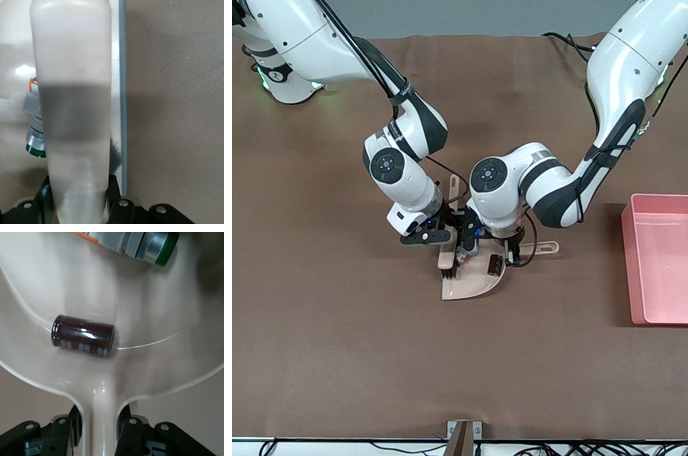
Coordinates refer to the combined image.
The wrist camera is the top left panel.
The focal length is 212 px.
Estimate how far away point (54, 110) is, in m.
0.12
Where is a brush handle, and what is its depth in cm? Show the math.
Location: (72, 114)
Endpoints: (42, 117), (110, 110)
Apparent size = √((110 − 42)² + (117 − 110)²) = 68 px
True size ≈ 4.0 cm
Depth = focal length × true size / apparent size = 212 × 4.0 / 68 = 12.5 cm
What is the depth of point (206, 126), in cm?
15.5
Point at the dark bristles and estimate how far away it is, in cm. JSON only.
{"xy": [115, 157], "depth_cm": 17.7}
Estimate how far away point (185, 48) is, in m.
0.15
